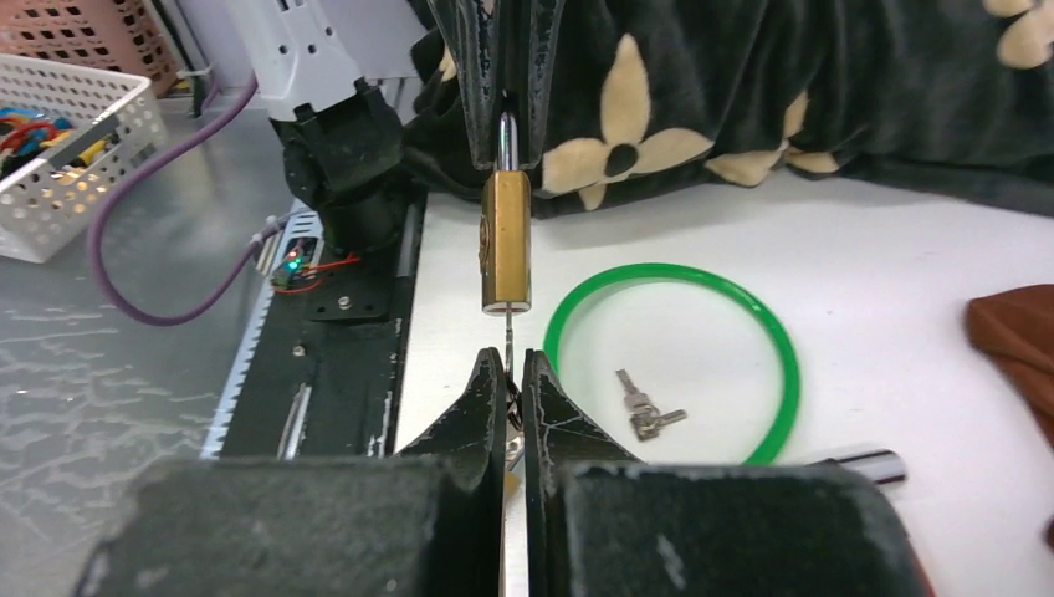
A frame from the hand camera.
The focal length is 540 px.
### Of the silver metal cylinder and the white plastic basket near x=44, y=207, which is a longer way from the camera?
The white plastic basket.

